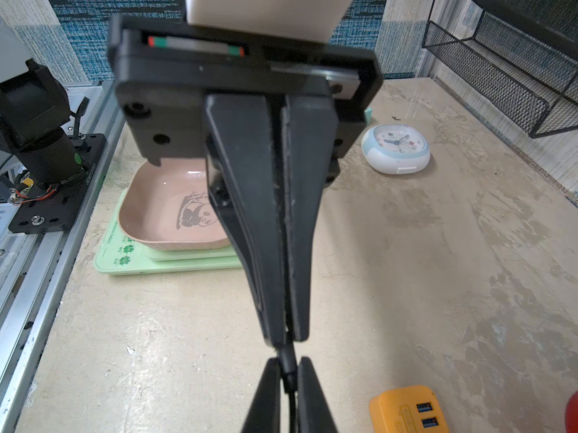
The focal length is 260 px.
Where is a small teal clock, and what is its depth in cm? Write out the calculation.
Pixel: (393, 145)
Opposite edges: (362, 150), (428, 147)
Span in the image = sqrt((428 - 362)^2 + (150 - 147)^2) = 66 px
Real span ≈ 10.4 cm
Distance = focal length * real span / span in the image = 260 * 10.4 / 66 = 41.0 cm
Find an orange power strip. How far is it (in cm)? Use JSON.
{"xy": [411, 430], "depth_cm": 20.5}
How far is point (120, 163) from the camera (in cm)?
43.1
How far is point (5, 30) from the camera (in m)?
0.266
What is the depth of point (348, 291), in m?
0.304
